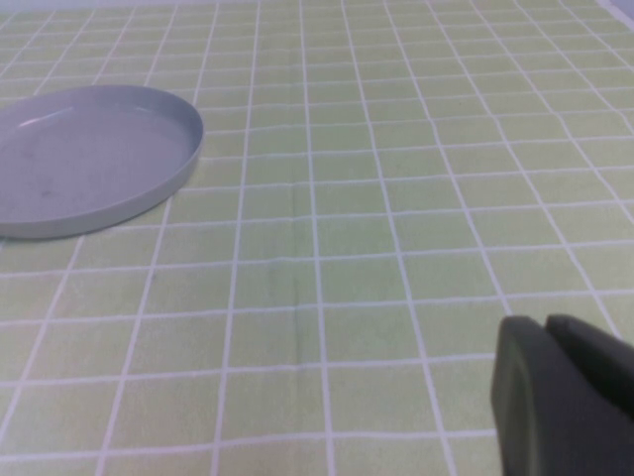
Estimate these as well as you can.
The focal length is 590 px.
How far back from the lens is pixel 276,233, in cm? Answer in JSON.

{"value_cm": 34.8}

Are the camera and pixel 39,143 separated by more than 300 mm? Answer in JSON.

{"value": true}

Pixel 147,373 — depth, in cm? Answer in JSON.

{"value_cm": 27.2}

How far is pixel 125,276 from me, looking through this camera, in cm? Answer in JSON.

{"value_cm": 32.1}

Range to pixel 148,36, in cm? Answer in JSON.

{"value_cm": 57.4}

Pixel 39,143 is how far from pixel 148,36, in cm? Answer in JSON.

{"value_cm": 20.1}

